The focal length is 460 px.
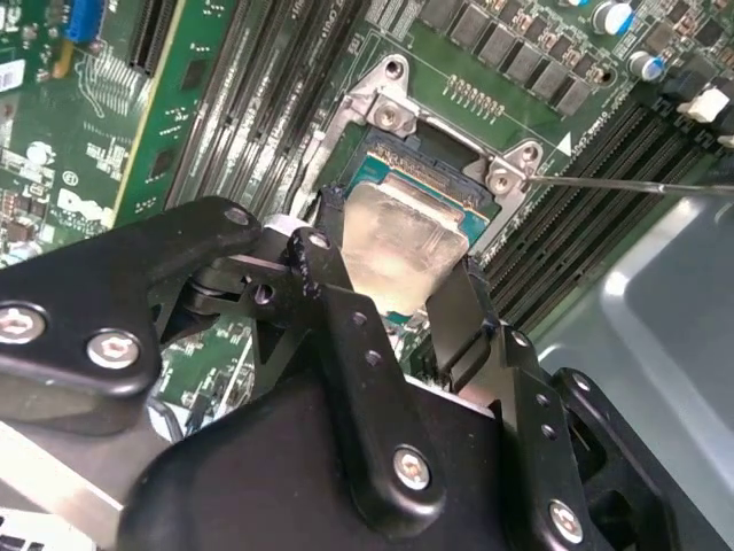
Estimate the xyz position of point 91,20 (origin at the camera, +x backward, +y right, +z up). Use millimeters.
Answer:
(-130, -79, 73)

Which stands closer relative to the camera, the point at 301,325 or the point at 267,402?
the point at 267,402

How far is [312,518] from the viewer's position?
0.056 metres

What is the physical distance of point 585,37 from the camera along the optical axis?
13.8cm

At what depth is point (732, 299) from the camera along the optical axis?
0.145 metres

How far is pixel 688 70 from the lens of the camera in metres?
0.130

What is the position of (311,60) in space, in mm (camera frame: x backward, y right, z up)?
(-140, -17, 66)

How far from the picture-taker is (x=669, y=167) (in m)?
0.161

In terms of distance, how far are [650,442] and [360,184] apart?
12.5cm

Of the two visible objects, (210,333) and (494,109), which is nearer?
(494,109)

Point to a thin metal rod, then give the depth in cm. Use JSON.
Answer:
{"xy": [642, 185], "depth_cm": 11.7}

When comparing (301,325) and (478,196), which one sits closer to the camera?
(301,325)

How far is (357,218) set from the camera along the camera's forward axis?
0.141 metres

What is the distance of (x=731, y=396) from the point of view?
13.3cm

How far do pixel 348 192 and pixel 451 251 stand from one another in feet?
0.126

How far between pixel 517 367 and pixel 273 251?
64 mm

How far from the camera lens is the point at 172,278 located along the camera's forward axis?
0.269 ft

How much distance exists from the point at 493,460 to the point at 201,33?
0.405 feet
